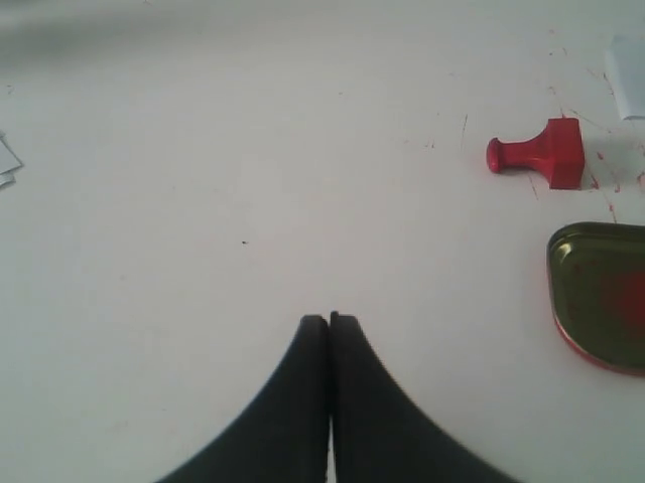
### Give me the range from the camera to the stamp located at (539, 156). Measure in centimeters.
~29.9 cm.

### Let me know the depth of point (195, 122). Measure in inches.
~14.7 in.

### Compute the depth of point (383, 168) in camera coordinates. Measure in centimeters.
~32.3 cm.

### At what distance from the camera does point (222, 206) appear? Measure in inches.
~12.2 in.

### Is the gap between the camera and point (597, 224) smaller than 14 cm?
No.

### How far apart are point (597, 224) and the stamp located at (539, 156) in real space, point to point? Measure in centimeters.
~5.3 cm.

